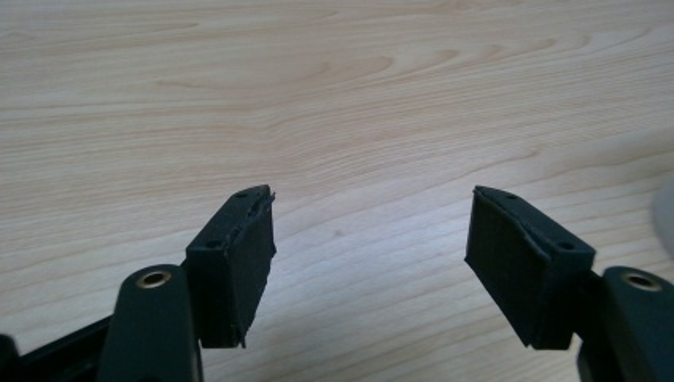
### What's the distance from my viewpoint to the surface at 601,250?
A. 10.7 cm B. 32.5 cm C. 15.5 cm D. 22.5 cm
C. 15.5 cm

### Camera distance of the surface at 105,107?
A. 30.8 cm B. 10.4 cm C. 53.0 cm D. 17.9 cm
D. 17.9 cm

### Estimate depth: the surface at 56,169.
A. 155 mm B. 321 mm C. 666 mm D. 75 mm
A. 155 mm

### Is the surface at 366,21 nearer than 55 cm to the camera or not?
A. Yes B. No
A. Yes

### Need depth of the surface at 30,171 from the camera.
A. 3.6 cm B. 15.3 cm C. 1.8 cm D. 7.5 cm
B. 15.3 cm

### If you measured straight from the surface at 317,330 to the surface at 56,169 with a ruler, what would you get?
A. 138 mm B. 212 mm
A. 138 mm

